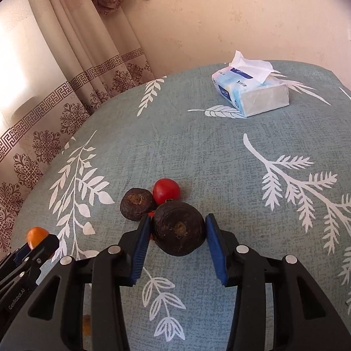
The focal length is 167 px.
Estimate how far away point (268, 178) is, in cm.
15.3
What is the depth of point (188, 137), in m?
0.238
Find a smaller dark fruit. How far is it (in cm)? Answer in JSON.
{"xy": [137, 204], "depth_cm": 16.7}
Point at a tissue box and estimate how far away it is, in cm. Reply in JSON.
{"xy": [252, 92], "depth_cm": 19.5}
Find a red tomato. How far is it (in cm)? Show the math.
Pixel: (166, 190)
Opposite edges: (152, 194), (179, 185)
Size in the image = √((179 − 152)² + (194 − 185)²) = 28 px
Real size ≈ 3.0 cm
Depth = focal length × real size ÷ size in the image = 167 × 3.0 ÷ 28 = 17.9 cm
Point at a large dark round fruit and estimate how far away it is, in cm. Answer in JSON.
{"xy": [179, 228], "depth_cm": 10.8}
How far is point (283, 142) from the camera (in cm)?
17.2
